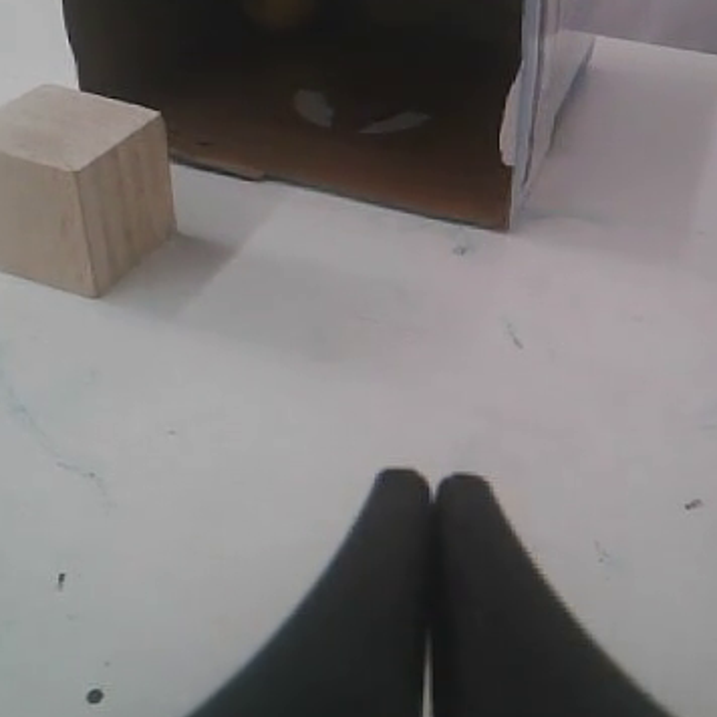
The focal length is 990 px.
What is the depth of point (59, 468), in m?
0.339
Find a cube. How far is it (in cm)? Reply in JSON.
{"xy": [65, 170], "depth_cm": 38.5}
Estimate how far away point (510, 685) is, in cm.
7.4
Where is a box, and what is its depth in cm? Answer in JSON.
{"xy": [401, 75], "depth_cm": 55.4}
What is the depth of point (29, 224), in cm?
40.8
